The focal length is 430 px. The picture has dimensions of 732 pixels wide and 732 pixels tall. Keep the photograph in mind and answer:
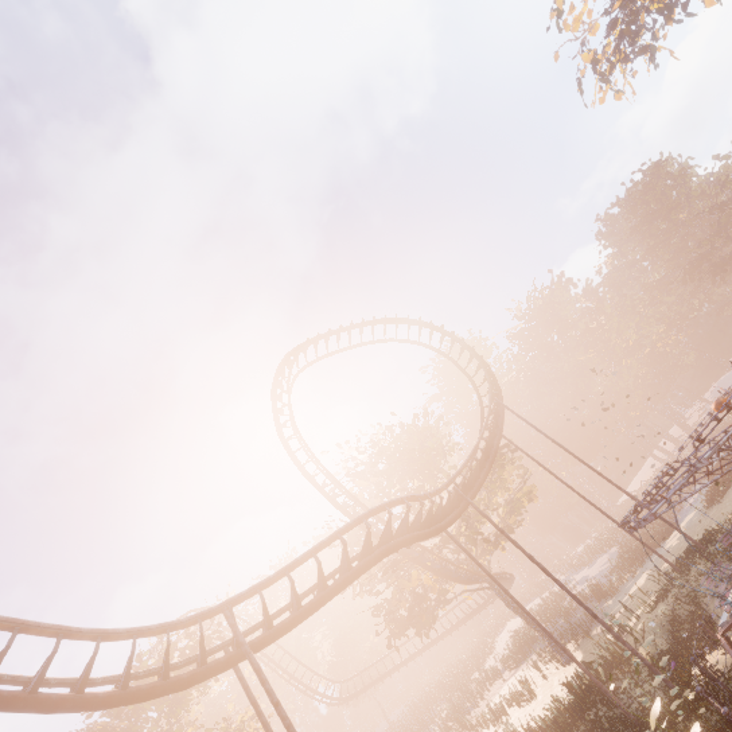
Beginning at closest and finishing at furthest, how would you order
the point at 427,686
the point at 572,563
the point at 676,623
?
the point at 676,623 < the point at 572,563 < the point at 427,686

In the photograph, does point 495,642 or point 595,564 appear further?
point 495,642

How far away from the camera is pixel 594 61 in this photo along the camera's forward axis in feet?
97.9

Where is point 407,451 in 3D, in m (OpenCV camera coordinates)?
(2.98, 6.14, 30.57)

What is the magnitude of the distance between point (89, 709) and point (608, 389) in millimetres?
64223

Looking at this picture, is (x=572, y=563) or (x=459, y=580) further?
(x=572, y=563)

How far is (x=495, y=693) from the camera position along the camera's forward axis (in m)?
31.1

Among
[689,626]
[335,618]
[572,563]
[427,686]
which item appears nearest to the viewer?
[689,626]

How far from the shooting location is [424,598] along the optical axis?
2659 cm

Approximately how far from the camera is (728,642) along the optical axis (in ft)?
36.9

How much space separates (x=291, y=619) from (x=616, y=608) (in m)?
26.3

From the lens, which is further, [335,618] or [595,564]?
[335,618]

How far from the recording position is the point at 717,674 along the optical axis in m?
11.4

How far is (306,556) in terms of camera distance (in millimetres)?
12318

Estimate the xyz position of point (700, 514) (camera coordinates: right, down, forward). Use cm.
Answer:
(2129, 949, 2669)

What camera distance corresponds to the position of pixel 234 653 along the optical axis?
436 inches

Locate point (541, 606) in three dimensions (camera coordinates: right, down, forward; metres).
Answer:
(17.20, 23.50, 41.26)

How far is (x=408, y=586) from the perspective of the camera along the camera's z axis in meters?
27.4

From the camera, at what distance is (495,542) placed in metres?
31.6

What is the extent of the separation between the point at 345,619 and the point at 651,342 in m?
72.2

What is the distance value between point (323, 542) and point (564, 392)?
60298 mm

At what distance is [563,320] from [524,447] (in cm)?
2492

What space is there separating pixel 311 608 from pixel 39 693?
611cm
